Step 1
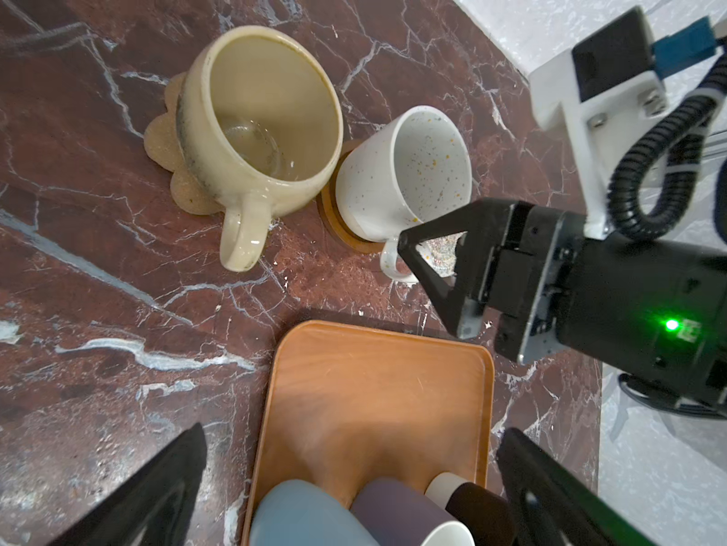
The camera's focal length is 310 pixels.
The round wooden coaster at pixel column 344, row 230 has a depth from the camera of 30 cm.
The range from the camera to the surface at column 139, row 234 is 21 cm.
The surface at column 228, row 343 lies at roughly 24 cm from the camera.
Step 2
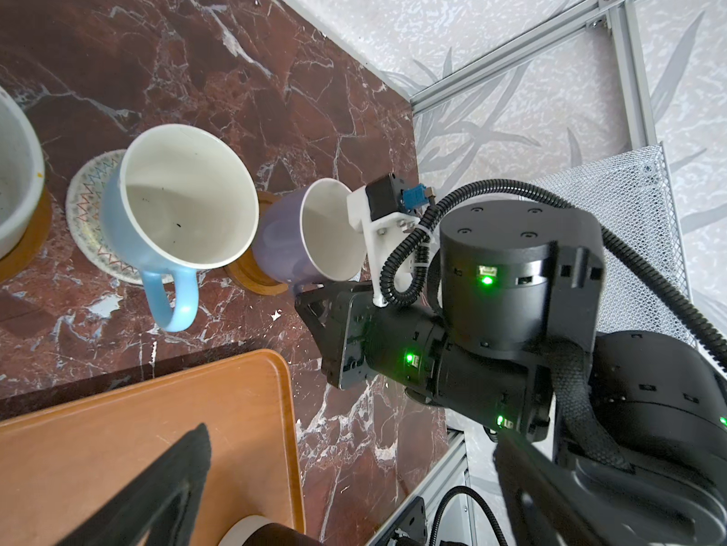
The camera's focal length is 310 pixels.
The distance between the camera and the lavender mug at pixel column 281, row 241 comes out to 27 cm.
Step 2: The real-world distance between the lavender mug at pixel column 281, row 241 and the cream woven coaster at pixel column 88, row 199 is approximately 14 cm.
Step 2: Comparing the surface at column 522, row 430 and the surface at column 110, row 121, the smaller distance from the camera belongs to the surface at column 522, row 430.
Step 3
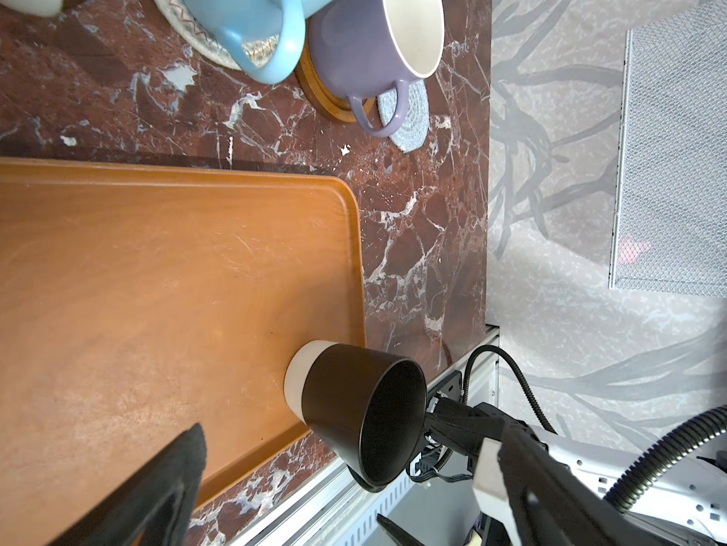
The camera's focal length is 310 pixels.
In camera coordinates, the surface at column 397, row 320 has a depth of 41 cm.
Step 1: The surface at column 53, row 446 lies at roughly 18 cm from the camera.
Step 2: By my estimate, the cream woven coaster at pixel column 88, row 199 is 22 cm from the camera.
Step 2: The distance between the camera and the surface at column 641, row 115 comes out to 50 cm.
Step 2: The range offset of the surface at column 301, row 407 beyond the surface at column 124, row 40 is 11 cm.
